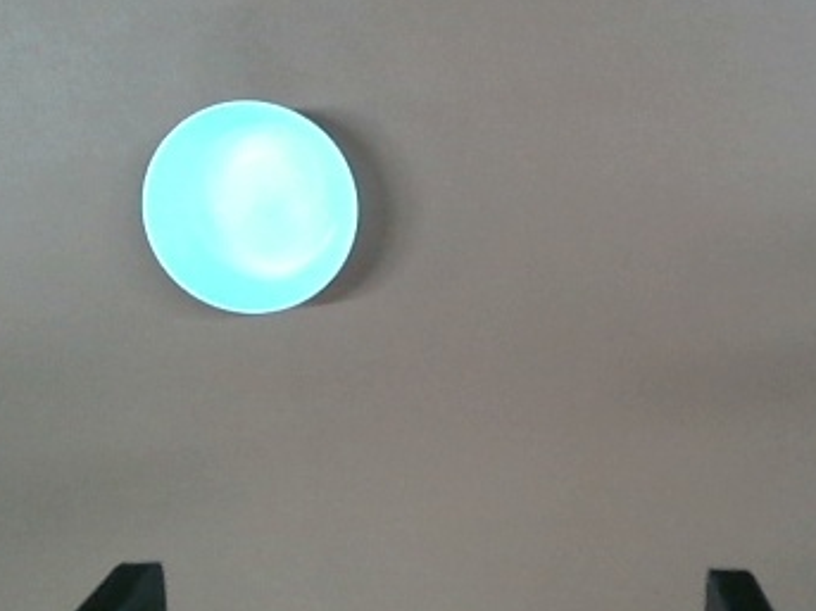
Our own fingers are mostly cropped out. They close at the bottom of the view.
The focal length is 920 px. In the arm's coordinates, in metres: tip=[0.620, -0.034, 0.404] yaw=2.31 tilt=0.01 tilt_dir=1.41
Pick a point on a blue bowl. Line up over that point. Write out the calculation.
Blue bowl: at (250, 208)
Spot straight below the gripper: (478, 272)
Offset right in the image ≈ -0.135 m
Offset up in the image ≈ 0.042 m
Image right, in the arm's axes = (cos(yaw), sin(yaw)) = (cos(2.31), sin(2.31)) = (-0.674, 0.739)
Image up, in the arm's axes = (-sin(yaw), cos(yaw)) = (-0.739, -0.674)
Move = offset right × image right + offset up × image up = -0.135 × (-0.674, 0.739) + 0.042 × (-0.739, -0.674) = (0.060, -0.128) m
Goal = tip + move = (0.620, -0.034) + (0.060, -0.128) = (0.680, -0.162) m
Length of the move = √(0.060² + (-0.128)²) = 0.141 m
Lined up before moving (within 0.02 m)? 0.141 ≥ 0.02, so no
